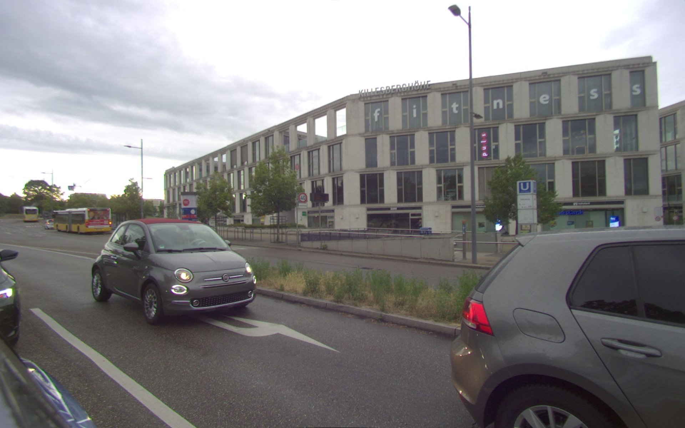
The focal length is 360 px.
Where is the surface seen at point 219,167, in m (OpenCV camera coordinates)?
(-22.71, -8.41, 68.58)

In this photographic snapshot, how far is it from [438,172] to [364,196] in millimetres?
8533

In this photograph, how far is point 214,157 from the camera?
70.6m

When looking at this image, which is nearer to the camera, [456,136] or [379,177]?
[456,136]

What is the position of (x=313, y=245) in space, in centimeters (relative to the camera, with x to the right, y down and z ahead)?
(-138, 185, 2045)

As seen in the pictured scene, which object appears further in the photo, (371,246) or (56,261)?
(371,246)

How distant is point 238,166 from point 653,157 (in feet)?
181

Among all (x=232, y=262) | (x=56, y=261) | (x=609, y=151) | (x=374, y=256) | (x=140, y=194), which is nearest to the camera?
(x=232, y=262)

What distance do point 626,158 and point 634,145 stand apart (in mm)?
1294

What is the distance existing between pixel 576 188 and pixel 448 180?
12.6 metres

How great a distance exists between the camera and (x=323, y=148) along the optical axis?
145 feet

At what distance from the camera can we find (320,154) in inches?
1757

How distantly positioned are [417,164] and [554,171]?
1307 centimetres

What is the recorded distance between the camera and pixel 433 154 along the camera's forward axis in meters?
38.2

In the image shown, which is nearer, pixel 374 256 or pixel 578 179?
pixel 374 256

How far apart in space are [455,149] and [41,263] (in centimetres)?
3485

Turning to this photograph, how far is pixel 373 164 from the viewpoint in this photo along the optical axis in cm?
4343

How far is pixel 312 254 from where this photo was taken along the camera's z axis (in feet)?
62.5

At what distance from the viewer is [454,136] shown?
37633 millimetres

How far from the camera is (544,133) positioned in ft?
115

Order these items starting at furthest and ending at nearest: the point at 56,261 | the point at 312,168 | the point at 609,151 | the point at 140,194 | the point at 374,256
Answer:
1. the point at 312,168
2. the point at 140,194
3. the point at 609,151
4. the point at 374,256
5. the point at 56,261

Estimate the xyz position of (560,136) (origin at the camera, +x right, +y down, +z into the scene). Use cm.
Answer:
(2157, -720, 3442)

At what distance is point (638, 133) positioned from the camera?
1285 inches
